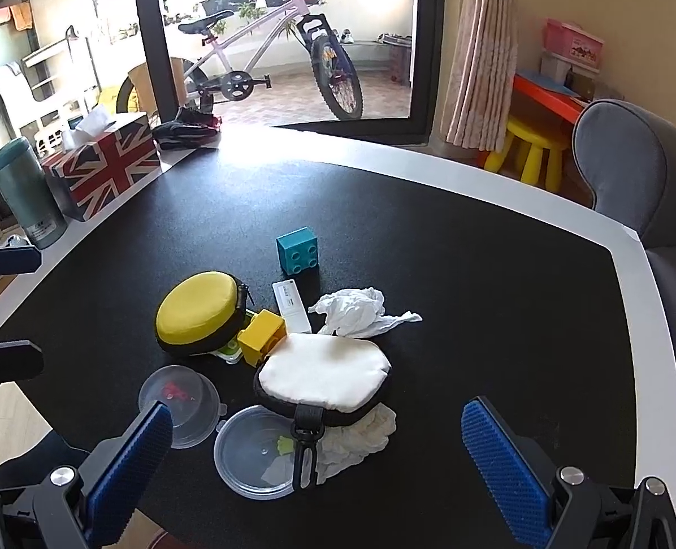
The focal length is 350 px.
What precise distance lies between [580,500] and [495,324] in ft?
0.769

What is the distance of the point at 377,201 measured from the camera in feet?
1.306

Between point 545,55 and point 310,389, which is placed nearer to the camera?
point 310,389

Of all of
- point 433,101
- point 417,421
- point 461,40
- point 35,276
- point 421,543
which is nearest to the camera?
point 421,543

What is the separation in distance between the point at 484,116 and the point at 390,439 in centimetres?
128.7

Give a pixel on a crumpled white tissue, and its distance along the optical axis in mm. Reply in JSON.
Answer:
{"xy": [351, 310], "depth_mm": 247}

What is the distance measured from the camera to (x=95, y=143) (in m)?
0.366

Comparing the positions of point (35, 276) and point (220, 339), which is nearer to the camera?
point (220, 339)

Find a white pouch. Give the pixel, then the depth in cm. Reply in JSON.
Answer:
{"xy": [324, 371], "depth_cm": 21.1}

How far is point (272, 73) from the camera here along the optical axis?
152.4 centimetres

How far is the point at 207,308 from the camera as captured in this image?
0.234 m

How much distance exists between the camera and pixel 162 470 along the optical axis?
0.184 m

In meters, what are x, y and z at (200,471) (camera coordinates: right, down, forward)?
(-0.088, 0.127, 0.186)

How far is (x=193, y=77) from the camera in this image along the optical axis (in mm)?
1335

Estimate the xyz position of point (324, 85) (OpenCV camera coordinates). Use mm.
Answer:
(-47, -849, 1400)

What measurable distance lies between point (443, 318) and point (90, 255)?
0.392 meters

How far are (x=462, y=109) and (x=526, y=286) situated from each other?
109.7 centimetres

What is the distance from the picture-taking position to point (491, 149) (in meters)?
1.236

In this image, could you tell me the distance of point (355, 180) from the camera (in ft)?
1.424
